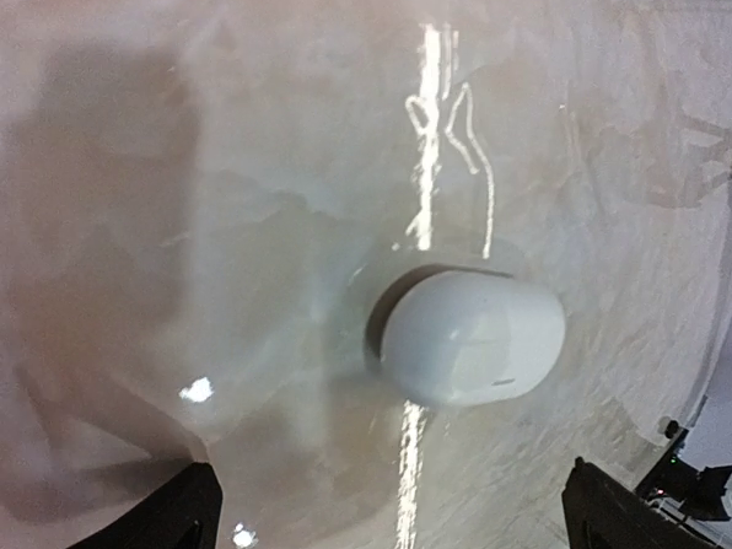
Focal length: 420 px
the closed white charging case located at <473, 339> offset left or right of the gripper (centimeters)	2.0 to the right
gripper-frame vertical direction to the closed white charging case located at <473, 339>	up
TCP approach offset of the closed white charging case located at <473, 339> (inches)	1.0
